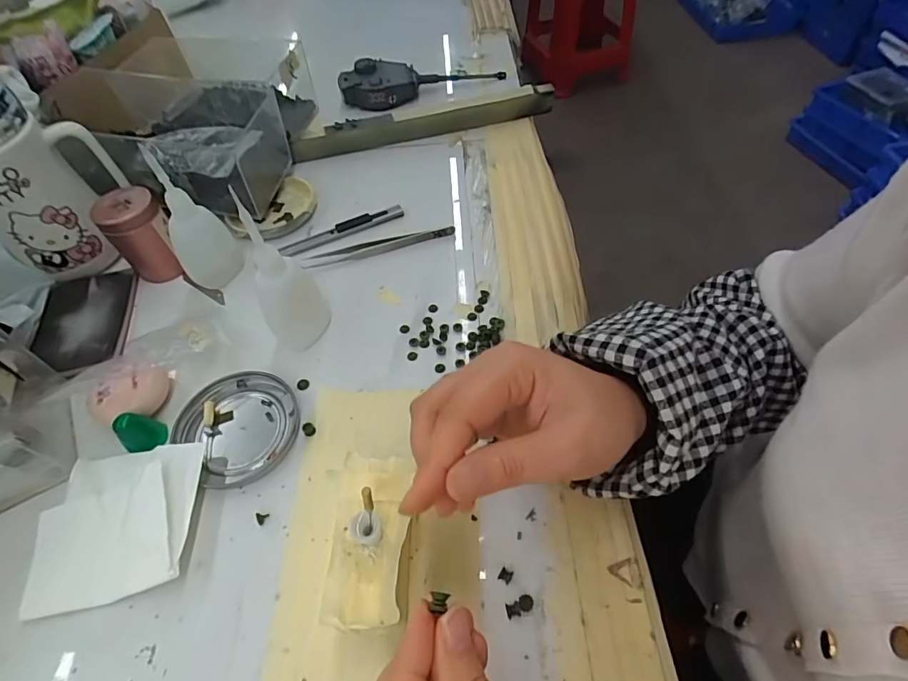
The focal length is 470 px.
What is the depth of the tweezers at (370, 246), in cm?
39.9
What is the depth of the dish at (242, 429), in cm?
31.0
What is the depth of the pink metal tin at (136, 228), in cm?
37.8
